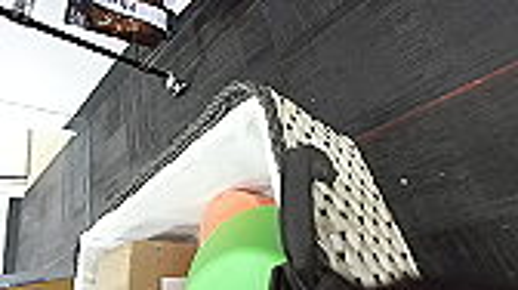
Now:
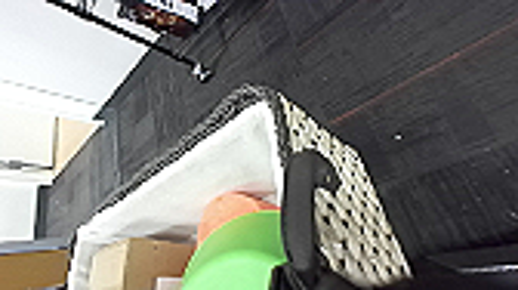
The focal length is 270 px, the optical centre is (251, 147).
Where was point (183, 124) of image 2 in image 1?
[156, 142]
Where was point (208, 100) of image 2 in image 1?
[183, 116]
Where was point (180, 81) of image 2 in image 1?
[154, 93]
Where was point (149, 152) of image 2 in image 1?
[121, 170]
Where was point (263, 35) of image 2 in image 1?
[245, 44]
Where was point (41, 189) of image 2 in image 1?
[13, 202]
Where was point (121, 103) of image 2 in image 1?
[93, 113]
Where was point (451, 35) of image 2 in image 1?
[472, 55]
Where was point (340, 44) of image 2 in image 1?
[333, 60]
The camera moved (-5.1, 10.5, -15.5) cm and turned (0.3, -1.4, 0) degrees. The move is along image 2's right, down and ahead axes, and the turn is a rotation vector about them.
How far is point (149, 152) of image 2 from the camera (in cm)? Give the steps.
Same point in image 1: (121, 170)
Lens distortion: small
With the camera's turn undone = (121, 170) rotated by (-0.3, 1.4, 0) degrees = (129, 171)
Parallax in x = 129 - 149 = -20 px
Pixels from centre = 129 - 251 = -122 px
Depth = (focal length * move right - pixels from centre * move ahead) / parallax = (270 * (-5.1) - (-122) * (-15.5)) / (-20) = (-1377 - 1891) / (-20) = -3268 / (-20) = 163.4 cm
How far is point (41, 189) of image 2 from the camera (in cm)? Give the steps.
Same point in image 1: (13, 202)
Lens distortion: small
With the camera's turn undone = (13, 202) rotated by (-0.3, 1.4, 0) degrees = (24, 202)
Parallax in x = 24 - 41 = -17 px
Pixels from centre = 24 - 251 = -227 px
Depth = (focal length * move right - pixels from centre * move ahead) / parallax = (270 * (-5.1) - (-227) * (-15.5)) / (-17) = (-1377 - 3518.5) / (-17) = -4895.5 / (-17) = 288.0 cm
